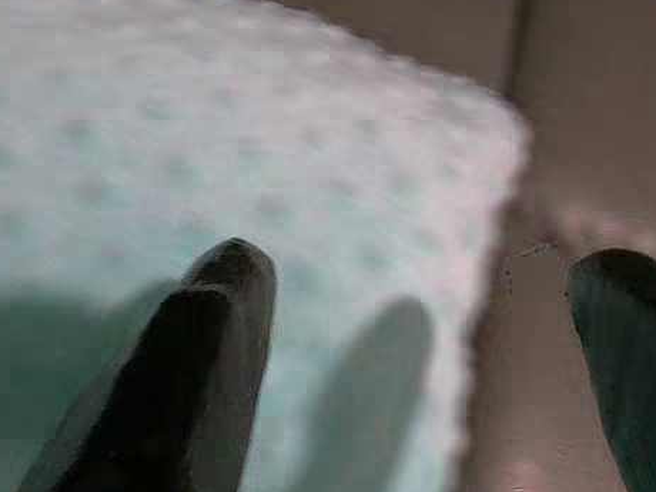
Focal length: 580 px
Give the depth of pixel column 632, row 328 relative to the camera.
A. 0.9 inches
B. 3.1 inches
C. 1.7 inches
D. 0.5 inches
B. 3.1 inches

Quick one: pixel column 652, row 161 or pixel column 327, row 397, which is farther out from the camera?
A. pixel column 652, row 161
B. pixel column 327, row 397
A. pixel column 652, row 161

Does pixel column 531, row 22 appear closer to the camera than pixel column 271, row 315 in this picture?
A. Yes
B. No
B. No

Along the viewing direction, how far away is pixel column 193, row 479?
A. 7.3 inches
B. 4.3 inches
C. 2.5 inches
C. 2.5 inches

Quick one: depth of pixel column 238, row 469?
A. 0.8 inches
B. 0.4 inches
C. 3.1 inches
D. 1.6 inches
C. 3.1 inches

